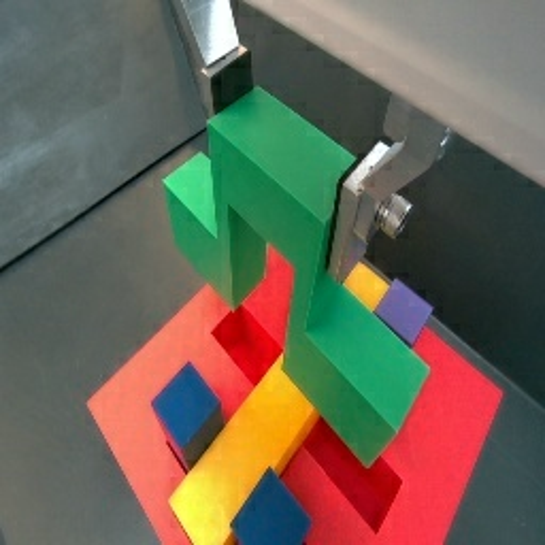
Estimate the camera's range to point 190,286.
Roughly 14.7 in.
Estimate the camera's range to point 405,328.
Roughly 8.7 in.
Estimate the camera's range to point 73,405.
Roughly 12.1 in.
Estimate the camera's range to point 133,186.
Roughly 17.8 in.
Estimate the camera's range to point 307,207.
Roughly 4.6 in.
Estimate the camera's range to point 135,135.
Roughly 18.0 in.
